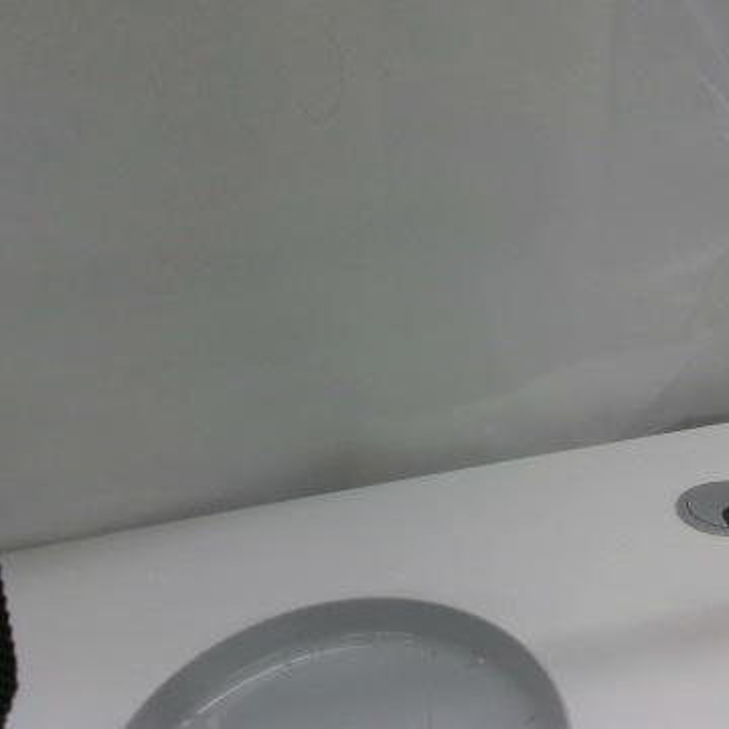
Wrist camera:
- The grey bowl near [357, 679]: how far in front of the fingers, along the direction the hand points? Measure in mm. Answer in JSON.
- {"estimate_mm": 242}
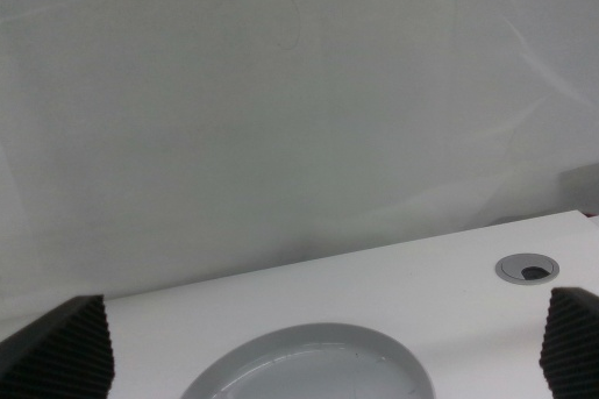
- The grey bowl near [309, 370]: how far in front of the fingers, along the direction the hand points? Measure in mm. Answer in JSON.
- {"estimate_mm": 242}
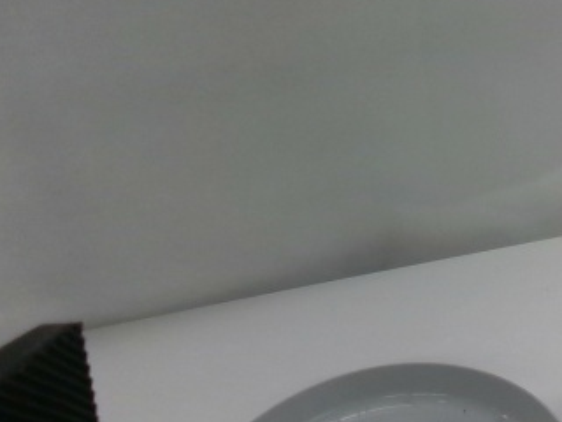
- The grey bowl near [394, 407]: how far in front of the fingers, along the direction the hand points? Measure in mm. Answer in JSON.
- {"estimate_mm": 266}
